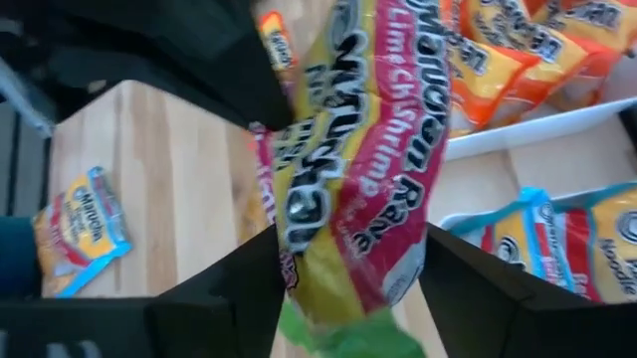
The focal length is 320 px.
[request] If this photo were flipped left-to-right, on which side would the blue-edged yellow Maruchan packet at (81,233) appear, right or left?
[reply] right
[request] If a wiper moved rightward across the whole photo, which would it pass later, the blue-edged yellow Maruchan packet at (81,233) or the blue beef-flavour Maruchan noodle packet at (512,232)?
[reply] the blue beef-flavour Maruchan noodle packet
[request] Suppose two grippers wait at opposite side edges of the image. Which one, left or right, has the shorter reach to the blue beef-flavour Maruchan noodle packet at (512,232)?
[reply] right
